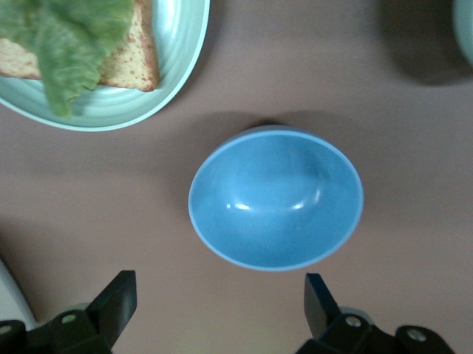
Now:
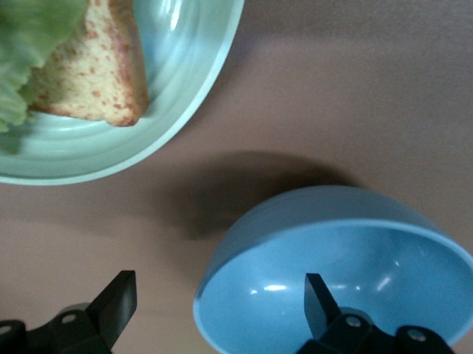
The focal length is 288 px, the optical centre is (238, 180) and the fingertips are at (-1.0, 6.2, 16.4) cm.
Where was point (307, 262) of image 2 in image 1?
[264, 182]
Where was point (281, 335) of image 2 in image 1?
[251, 237]
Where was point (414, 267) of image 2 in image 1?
[333, 184]
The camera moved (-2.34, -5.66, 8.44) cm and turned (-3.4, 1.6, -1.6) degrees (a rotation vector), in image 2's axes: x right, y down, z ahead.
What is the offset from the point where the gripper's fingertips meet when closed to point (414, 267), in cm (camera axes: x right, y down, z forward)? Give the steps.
Same point in image 1: (333, 184)
Lens distortion: small
Without the rotation = (333, 184) rotated by (3.4, -1.6, 1.6) degrees = (324, 169)
Parallax in y = 169 - 267 = -98 px
Pixels from centre = 169 - 180 = -11 px
Depth = (focal length * move down - pixels from centre * move ahead) / parallax = (288 * (-5.66) - (-11) * 8.44) / (-98) = (-1630.08 - (-92.84)) / (-98) = -1537.24 / (-98) = 15.7 cm
Right of the camera = (x - centre x) * depth / focal length = (414 - 238) * 15.7 / 288 = 9.6 cm
Down from the camera = (y - centre y) * depth / focal length = (267 - 180) * 15.7 / 288 = 4.7 cm
From the fingertips = (right, down, depth) - fingertips = (9.6, 4.7, 15.7) - (-1.0, 6.2, 16.4) = (10.6, -1.5, -0.7) cm
Between the fingers? no
